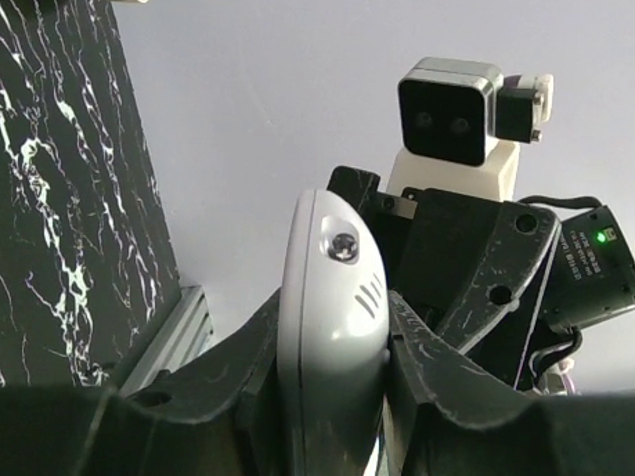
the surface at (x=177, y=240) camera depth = 77.1 cm.
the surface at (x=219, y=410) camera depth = 6.6 cm.
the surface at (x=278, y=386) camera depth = 9.8 cm.
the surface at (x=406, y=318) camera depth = 11.7 cm.
